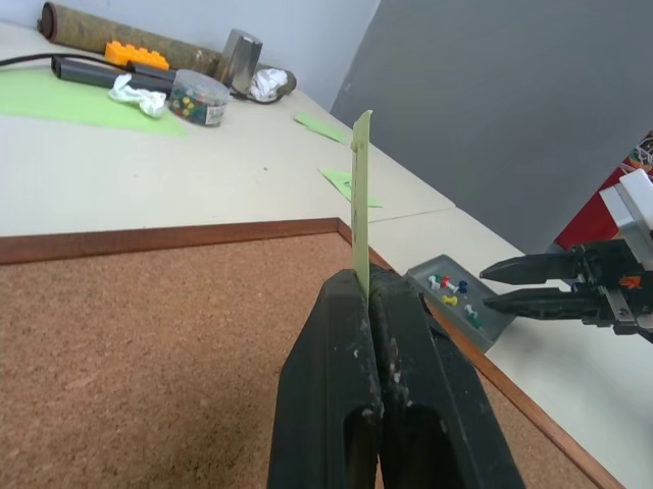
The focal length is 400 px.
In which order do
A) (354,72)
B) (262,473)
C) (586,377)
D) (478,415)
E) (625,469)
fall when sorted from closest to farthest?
1. (478,415)
2. (262,473)
3. (625,469)
4. (586,377)
5. (354,72)

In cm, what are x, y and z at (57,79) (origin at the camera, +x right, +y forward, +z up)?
(-26.4, 38.8, 16.5)

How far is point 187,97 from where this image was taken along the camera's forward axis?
1.412 ft

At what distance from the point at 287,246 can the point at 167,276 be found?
98 millimetres

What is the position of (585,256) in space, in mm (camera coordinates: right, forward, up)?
(203, 310, -7)

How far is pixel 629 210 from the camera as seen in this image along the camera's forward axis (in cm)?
26.8

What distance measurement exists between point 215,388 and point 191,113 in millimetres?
354

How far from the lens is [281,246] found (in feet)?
0.949

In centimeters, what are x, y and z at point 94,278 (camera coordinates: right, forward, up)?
(-11.2, 19.2, -1.5)

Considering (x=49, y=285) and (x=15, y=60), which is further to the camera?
(x=15, y=60)

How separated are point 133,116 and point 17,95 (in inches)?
3.65

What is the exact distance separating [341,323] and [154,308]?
0.151m

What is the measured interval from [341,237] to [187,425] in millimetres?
215

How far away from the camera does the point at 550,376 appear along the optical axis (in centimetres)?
32.4

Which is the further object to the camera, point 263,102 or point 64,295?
point 263,102

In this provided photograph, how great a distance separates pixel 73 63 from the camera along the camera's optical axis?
0.391m

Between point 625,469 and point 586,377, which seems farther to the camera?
point 586,377

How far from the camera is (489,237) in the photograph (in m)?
0.577

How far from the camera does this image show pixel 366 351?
63 millimetres

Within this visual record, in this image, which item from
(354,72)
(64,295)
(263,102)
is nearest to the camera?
(64,295)

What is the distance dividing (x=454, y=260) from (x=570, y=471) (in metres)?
0.249

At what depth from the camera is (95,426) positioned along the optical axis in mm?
139

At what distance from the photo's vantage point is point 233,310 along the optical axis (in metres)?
0.215
